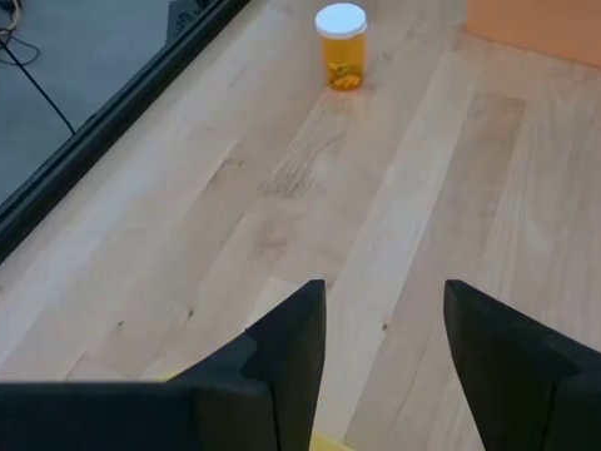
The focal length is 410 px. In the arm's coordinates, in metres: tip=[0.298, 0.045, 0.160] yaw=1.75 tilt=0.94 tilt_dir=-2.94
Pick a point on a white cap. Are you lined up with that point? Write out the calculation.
White cap: pixel (351, 26)
Going straight down, the gripper lands at: (375, 412)
Offset right in the picture ≈ -0.013 m
Offset up in the picture ≈ 0.294 m
Picture right, in the arm's axes = (cos(yaw), sin(yaw)) = (cos(1.75), sin(1.75)) = (-0.178, 0.984)
Picture up, in the arm's axes = (-sin(yaw), cos(yaw)) = (-0.984, -0.178)
Move = offset right × picture right + offset up × picture up = -0.013 × (-0.178, 0.984) + 0.294 × (-0.984, -0.178) = (-0.287, -0.065) m
New position = tip + move = (0.298, 0.045) + (-0.287, -0.065) = (0.011, -0.020) m
Length of the move = √((-0.287)² + (-0.065)²) = 0.294 m
Lined up (within 0.02 m)? 0.294 ≥ 0.02, so no
